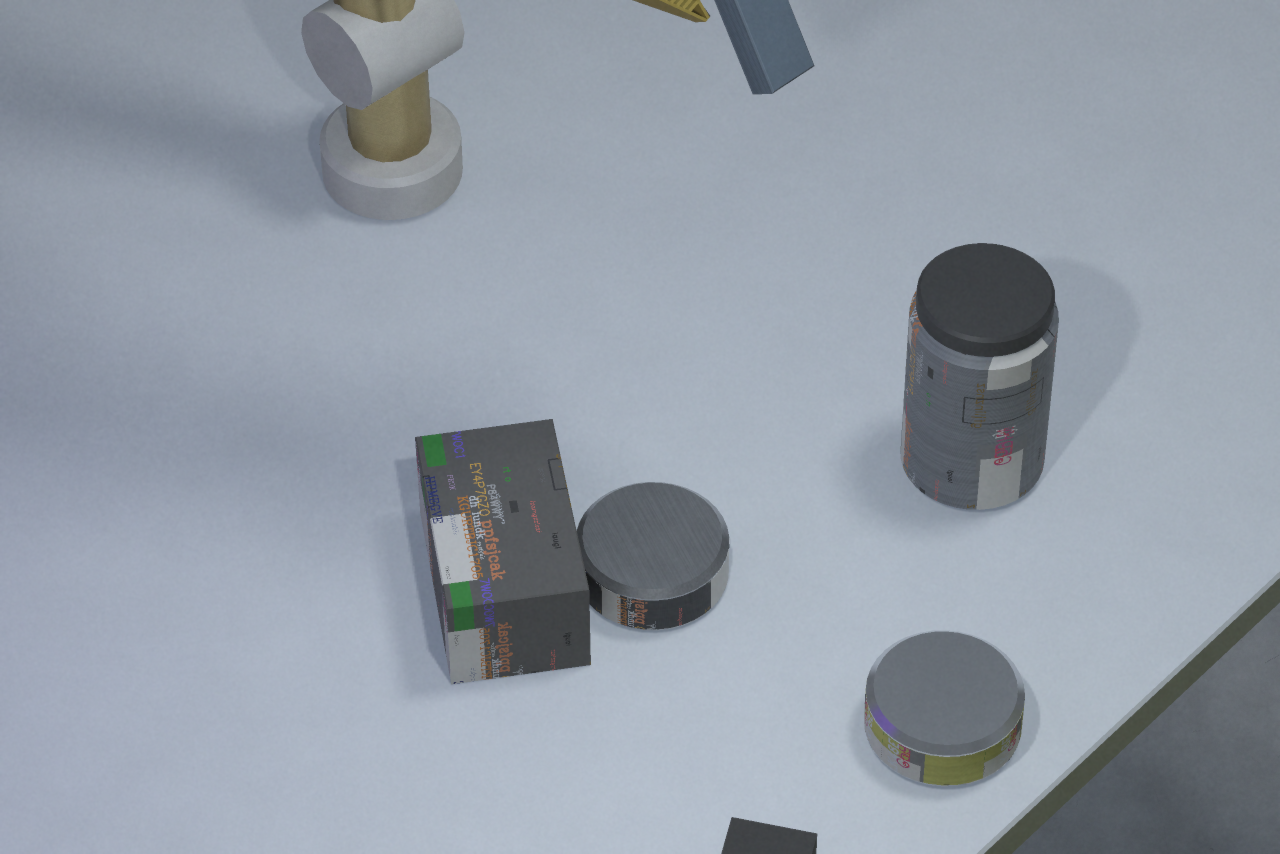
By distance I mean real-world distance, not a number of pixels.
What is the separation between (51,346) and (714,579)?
43.7 cm

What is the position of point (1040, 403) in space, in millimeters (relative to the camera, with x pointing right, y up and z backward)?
(221, 13, -2272)

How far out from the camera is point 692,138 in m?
2.524

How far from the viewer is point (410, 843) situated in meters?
2.170

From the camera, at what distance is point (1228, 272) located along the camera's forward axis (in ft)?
8.023

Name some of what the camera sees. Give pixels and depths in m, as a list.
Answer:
- can (654,555): 2.255 m

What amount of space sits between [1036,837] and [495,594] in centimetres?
116.3

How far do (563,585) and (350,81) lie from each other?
37.3 cm

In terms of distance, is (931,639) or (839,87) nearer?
(931,639)

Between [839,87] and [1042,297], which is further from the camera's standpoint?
[839,87]

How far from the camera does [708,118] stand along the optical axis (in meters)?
2.536

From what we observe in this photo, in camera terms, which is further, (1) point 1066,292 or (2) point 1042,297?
(1) point 1066,292

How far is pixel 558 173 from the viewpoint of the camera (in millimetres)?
2504

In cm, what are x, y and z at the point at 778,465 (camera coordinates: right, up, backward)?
(7.9, -2.2, -234.5)

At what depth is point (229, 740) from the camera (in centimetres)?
221.6

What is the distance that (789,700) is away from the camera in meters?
2.232

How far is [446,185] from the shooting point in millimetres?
2475

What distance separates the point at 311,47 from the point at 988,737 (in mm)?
594
